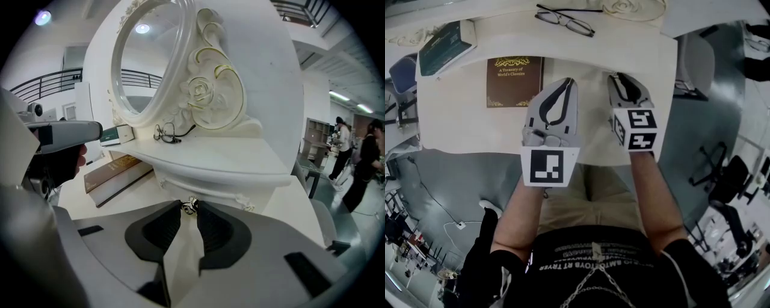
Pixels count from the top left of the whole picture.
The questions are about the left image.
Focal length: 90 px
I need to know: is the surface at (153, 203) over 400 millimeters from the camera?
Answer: No.
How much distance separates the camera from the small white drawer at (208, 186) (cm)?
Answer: 10.3 centimeters.
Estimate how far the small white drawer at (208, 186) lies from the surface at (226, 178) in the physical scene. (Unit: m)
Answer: 0.036 meters.
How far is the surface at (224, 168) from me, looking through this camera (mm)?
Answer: 81 millimeters.
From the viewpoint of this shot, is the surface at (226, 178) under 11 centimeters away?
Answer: Yes.
